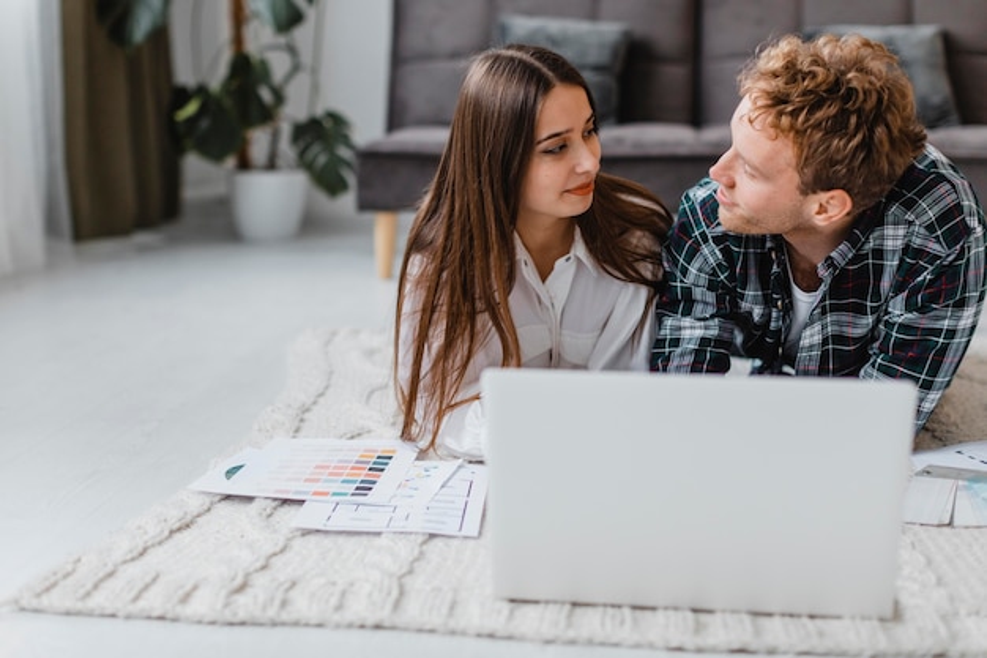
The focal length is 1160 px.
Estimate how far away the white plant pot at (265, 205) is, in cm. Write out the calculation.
Opposite edges: (230, 205), (306, 205)
Physical size ≈ 24.6 cm
Size in pixels = 306 - 230 = 76 px
Depth = focal length * physical size / size in pixels = 1160 * 24.6 / 76 = 375.5 cm
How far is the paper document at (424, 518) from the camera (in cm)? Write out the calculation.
Opposite edges: (303, 503), (484, 512)
Physical size ≈ 22.6 cm
Size in pixels = sqrt((484 - 303)^2 + (512 - 503)^2) = 181 px
Depth = focal length * physical size / size in pixels = 1160 * 22.6 / 181 = 144.8 cm
